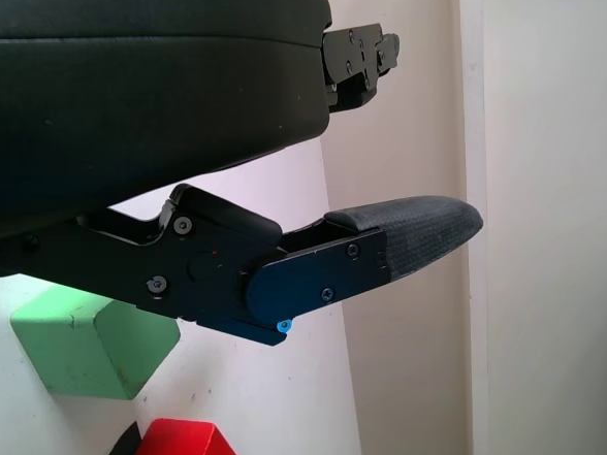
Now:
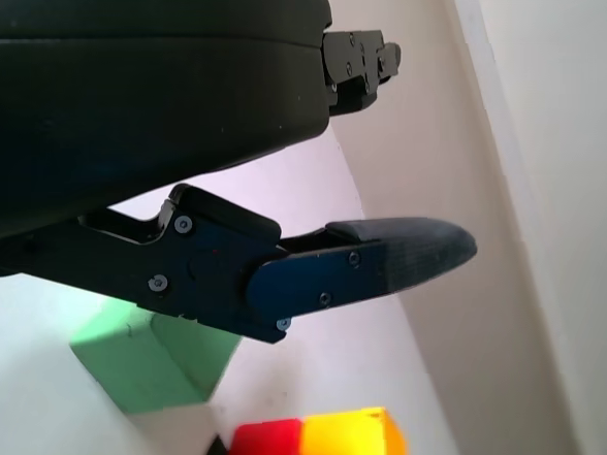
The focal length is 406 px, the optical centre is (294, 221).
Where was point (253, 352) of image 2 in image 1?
[187, 348]
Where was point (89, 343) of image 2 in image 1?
[29, 322]
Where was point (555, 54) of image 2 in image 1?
[532, 124]
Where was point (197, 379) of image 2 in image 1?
[127, 377]
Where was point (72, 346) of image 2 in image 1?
[12, 321]
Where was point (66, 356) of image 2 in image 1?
[5, 330]
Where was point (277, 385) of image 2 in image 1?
[203, 382]
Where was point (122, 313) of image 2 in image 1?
[68, 301]
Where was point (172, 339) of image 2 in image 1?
[112, 337]
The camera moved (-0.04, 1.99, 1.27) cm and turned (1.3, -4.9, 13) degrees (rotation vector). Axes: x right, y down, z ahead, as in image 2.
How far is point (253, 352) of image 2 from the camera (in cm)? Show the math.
Match in image 1: (187, 348)
Lens distortion: small
With the camera's turn undone = (187, 348) rotated by (-1.3, 4.9, -13) degrees = (254, 373)
Disparity in y = 373 − 352 = 21 px
Pixels from centre = 373 − 221 = 152 px
Depth = (focal length × move down − pixels from centre × move ahead) ÷ disparity = (406 × 1.99 − 152 × 1.27) ÷ 21 = (807.94 − 193.04) ÷ 21 = 614.9 ÷ 21 = 29.3 cm
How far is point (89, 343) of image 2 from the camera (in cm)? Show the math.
Match in image 1: (29, 322)
Lens distortion: small
With the camera's turn undone = (29, 322) rotated by (-1.3, 4.9, -13) degrees = (103, 378)
Disparity in y = 378 − 343 = 35 px
Pixels from centre = 378 − 221 = 157 px
Depth = (focal length × move down − pixels from centre × move ahead) ÷ disparity = (406 × 1.99 − 157 × 1.27) ÷ 35 = (807.94 − 199.39) ÷ 35 = 608.55 ÷ 35 = 17.4 cm
